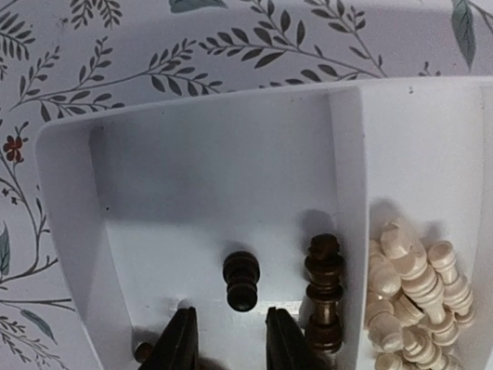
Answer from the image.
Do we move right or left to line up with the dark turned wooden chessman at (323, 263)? right
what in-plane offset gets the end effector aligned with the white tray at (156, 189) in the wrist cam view left by 1.2 inches; up by 0.9 inches
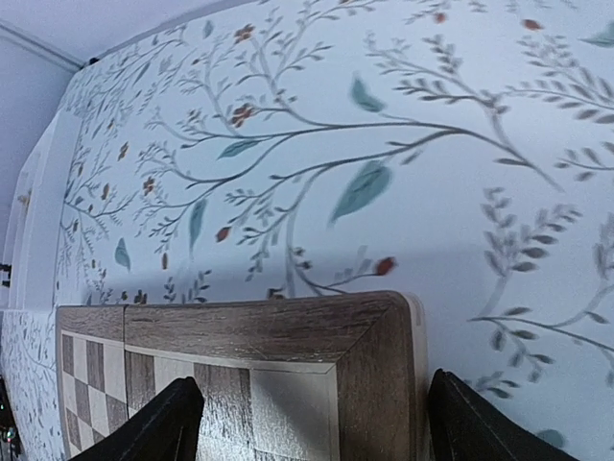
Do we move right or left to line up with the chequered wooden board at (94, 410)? left
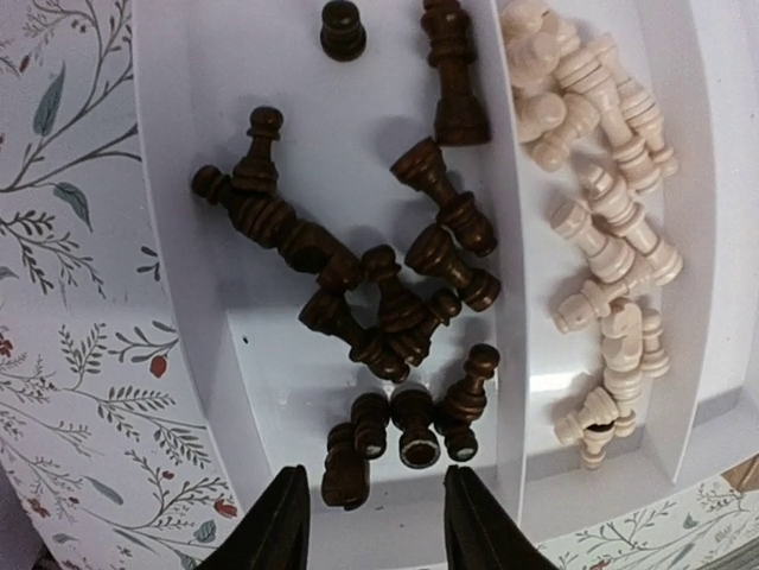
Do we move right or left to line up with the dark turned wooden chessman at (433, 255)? right
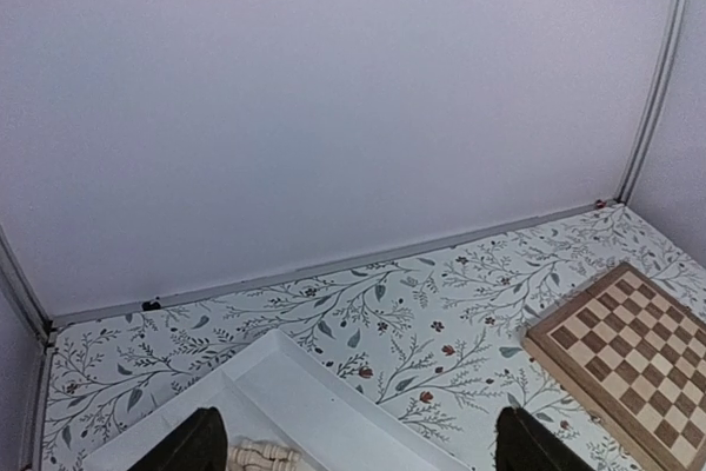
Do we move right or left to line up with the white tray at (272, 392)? left
